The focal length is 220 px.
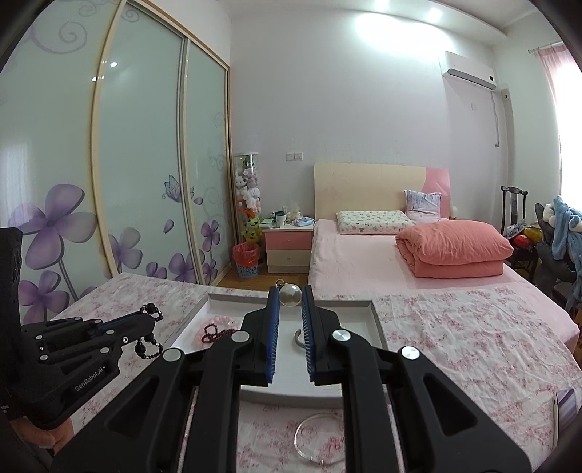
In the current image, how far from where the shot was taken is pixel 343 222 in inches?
72.49

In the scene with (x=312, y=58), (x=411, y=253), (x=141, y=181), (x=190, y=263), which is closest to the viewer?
(x=141, y=181)

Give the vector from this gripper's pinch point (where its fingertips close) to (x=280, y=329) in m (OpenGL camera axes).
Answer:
(-0.018, -0.124, -0.236)

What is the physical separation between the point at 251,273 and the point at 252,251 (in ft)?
0.74

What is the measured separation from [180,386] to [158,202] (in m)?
1.45

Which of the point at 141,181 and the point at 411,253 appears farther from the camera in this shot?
the point at 411,253

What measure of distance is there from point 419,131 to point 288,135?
1393 mm

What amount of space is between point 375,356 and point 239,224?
2.37 meters

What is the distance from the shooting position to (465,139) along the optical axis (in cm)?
179.3

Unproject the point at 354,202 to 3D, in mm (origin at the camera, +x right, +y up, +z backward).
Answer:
(622, 334, -2124)

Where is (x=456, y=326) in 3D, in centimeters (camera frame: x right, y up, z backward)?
(30.8, -16.8, -30.7)

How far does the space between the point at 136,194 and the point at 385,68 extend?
2.53 m

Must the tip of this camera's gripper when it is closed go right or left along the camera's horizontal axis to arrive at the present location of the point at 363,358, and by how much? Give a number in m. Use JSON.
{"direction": "right", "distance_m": 0.023}

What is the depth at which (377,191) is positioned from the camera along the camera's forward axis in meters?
2.06

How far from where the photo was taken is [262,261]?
2274 millimetres

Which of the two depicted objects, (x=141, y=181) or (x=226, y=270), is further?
(x=226, y=270)

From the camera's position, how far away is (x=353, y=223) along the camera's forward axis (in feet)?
5.83

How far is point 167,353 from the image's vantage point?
0.210 ft

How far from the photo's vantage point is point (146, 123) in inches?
40.42

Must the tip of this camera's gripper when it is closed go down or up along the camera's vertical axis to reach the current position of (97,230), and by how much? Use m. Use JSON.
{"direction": "up", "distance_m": 0.063}

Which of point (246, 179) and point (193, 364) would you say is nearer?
point (193, 364)

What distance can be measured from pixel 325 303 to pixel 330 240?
131.1cm

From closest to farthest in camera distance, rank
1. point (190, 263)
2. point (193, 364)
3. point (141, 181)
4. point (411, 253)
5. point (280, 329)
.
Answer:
point (193, 364) → point (280, 329) → point (141, 181) → point (411, 253) → point (190, 263)

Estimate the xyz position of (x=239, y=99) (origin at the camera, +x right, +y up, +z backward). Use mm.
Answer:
(-544, 1469, -2050)

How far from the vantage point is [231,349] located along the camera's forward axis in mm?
69

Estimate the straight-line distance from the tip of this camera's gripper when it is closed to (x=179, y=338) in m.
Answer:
0.29

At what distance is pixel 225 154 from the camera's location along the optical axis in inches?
84.38
